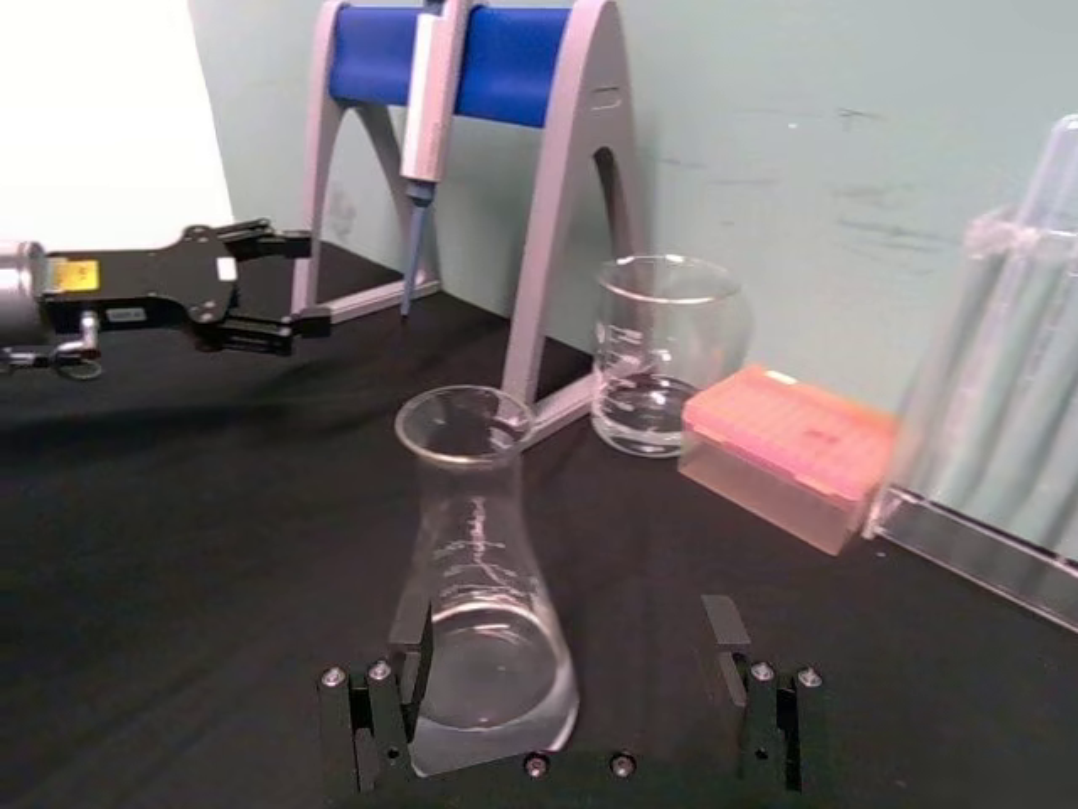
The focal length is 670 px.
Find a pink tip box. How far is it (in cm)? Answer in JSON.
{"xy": [792, 450], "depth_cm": 37.6}
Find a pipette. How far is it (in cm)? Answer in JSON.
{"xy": [447, 46], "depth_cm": 42.2}
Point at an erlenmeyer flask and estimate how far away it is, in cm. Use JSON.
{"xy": [447, 430], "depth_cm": 22.6}
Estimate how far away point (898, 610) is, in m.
0.34
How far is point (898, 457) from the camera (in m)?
0.38
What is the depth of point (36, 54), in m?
0.84
